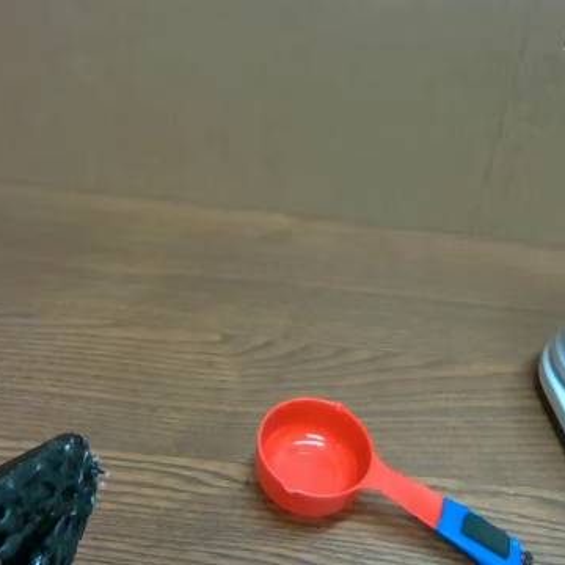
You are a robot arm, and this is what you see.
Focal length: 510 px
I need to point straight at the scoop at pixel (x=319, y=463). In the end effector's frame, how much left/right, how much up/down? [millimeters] 13 millimeters to the left and 148 millimeters down
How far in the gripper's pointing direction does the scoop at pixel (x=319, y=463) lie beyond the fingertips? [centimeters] roughly 14.5 centimeters
